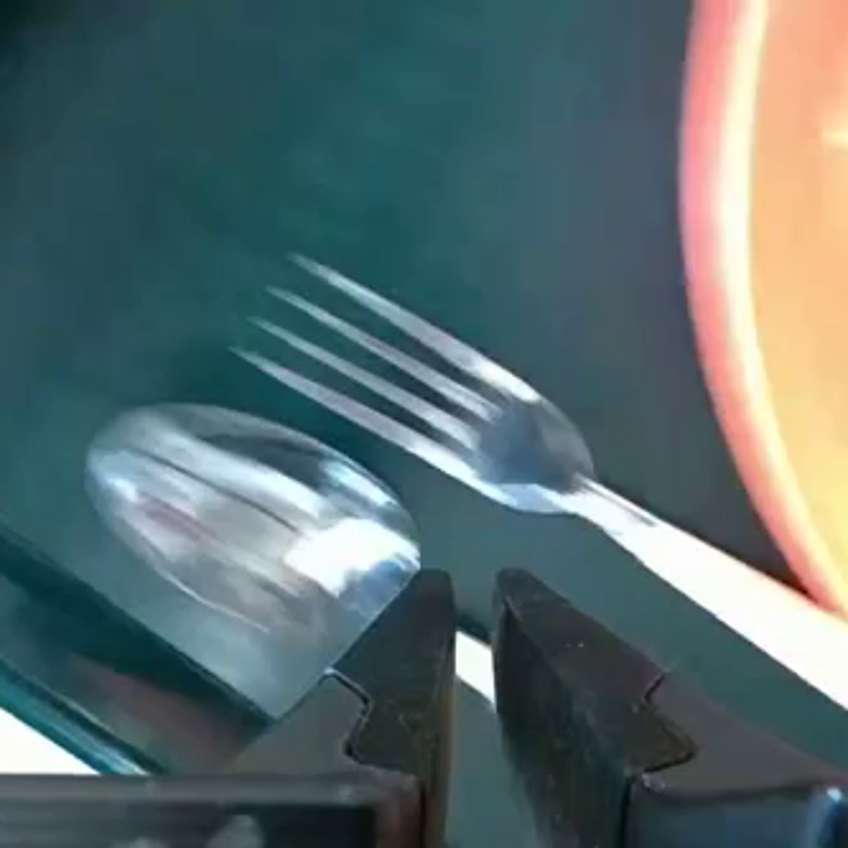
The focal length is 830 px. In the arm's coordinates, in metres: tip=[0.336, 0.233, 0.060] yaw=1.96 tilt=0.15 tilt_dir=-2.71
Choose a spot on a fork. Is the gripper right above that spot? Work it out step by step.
Fork: pixel (487, 431)
Going straight down, the gripper lands at: (457, 494)
Offset right in the image ~ 0.007 m
Offset up in the image ~ 0.013 m
Image right, in the arm's axes = (cos(yaw), sin(yaw)) = (cos(1.96), sin(1.96)) = (-0.379, 0.925)
Image up, in the arm's axes = (-sin(yaw), cos(yaw)) = (-0.925, -0.379)
Move = offset right * image right + offset up * image up = 0.007 * (-0.379, 0.925) + 0.013 * (-0.925, -0.379) = (-0.015, 0.002) m
Goal = tip + move = (0.336, 0.233) + (-0.015, 0.002) = (0.321, 0.235) m
Length of the move = sqrt((-0.015)**2 + 0.002**2) = 0.015 m
Lined up (within 0.02 m)? 0.015 < 0.02, so yes
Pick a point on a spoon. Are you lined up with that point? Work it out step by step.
Spoon: pixel (243, 508)
Going straight down, the gripper lands at: (457, 494)
Offset right in the image ~ -0.043 m
Offset up in the image ~ 0.000 m
Image right, in the arm's axes = (cos(yaw), sin(yaw)) = (cos(1.96), sin(1.96)) = (-0.379, 0.925)
Image up, in the arm's axes = (-sin(yaw), cos(yaw)) = (-0.925, -0.379)
Move = offset right * image right + offset up * image up = -0.043 * (-0.379, 0.925) + 0.000 * (-0.925, -0.379) = (0.016, -0.040) m
Goal = tip + move = (0.336, 0.233) + (0.016, -0.040) = (0.352, 0.193) m
Length of the move = sqrt(0.016**2 + (-0.040)**2) = 0.043 m
Lined up (within 0.02 m)? 0.043 >= 0.02, so no
